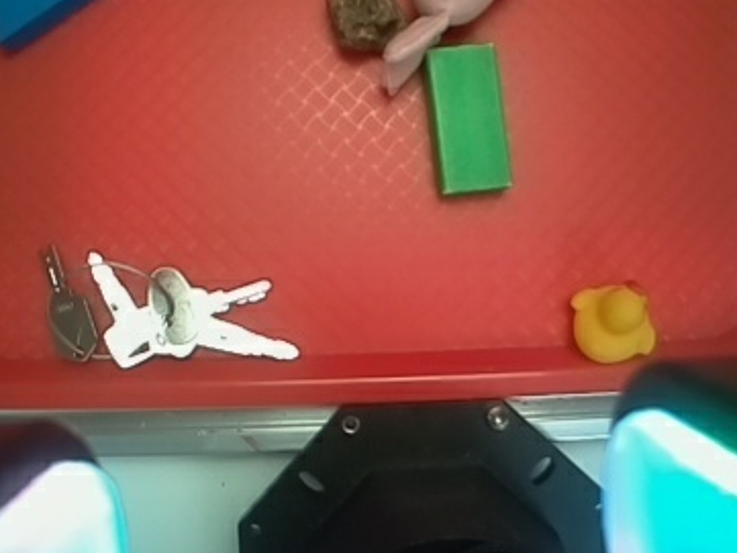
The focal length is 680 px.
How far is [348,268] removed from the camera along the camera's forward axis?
28.8 cm

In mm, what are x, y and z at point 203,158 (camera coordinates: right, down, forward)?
(-71, -51, 287)

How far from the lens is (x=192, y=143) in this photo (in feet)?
0.94

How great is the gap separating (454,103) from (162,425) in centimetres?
18.4

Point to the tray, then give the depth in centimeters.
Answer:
(221, 174), 28.8 centimeters

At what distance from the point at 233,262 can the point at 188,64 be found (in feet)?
0.29

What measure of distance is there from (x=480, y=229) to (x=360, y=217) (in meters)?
0.05

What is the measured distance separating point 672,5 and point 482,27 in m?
0.09

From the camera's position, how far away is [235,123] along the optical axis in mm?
287

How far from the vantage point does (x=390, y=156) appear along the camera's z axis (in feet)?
0.95

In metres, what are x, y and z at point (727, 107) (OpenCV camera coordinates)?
(0.160, -0.075, 0.290)

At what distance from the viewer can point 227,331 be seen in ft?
0.93

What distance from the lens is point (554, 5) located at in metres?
0.29

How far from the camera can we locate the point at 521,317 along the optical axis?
0.948 feet

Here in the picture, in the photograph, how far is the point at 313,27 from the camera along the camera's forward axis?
0.29 meters
